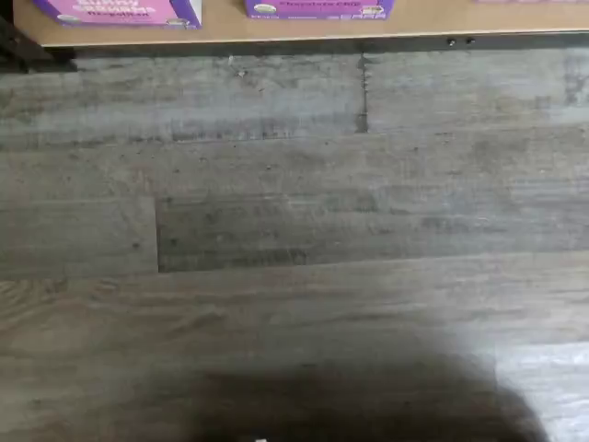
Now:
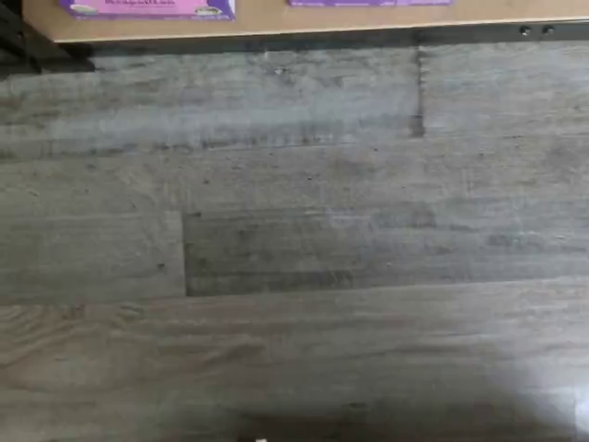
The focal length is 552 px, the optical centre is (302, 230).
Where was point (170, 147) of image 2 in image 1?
[144, 140]
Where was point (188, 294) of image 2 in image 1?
[160, 270]
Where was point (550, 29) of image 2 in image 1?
[472, 40]
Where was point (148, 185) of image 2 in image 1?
[124, 173]
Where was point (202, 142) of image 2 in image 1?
[173, 135]
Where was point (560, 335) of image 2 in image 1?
[483, 304]
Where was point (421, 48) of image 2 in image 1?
[365, 55]
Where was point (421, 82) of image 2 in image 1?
[365, 85]
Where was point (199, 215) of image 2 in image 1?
[170, 200]
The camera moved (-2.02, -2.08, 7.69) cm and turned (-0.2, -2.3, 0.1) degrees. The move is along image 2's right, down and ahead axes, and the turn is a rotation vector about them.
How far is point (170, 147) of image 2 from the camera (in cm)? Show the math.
Match in image 1: (144, 140)
Lens distortion: small
Without the rotation = (144, 140) rotated by (0.2, 2.3, -0.1) degrees = (167, 139)
Disparity in y = 139 − 147 = -8 px, too small to triangulate
Depth by eye ≈ 55.2 cm
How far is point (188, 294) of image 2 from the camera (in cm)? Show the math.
Match in image 1: (160, 270)
Lens distortion: small
Without the rotation = (160, 270) rotated by (0.2, 2.3, -0.1) degrees = (183, 268)
Disparity in y = 268 − 294 = -26 px
Pixels from centre = 268 − 230 = 38 px
Depth = (focal length × move down − pixels from centre × move ahead) / disparity = (552 × (-2.08) − 38 × 7.69) / (-26) = (-1148.16 − 292.22) / (-26) = -1440.38 / (-26) = 55.4 cm
